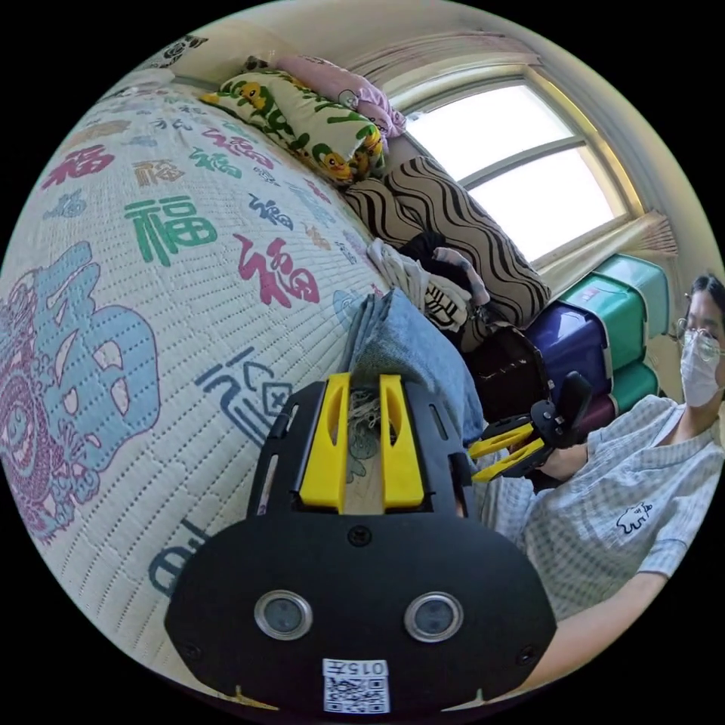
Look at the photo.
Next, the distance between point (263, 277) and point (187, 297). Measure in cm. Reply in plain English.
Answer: 11 cm
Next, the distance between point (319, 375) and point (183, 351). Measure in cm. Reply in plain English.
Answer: 14 cm
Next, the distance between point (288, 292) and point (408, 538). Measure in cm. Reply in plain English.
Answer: 28 cm
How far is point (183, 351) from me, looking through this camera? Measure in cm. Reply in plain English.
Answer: Depth: 13 cm.
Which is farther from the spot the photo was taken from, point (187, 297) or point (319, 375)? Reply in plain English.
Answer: Point (319, 375) is the farther one.
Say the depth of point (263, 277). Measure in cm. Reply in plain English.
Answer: Point (263, 277) sits about 23 cm away.
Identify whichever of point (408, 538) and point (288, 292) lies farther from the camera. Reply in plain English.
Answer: Looks like point (288, 292).
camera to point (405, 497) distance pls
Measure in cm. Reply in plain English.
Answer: About 6 cm from the camera.
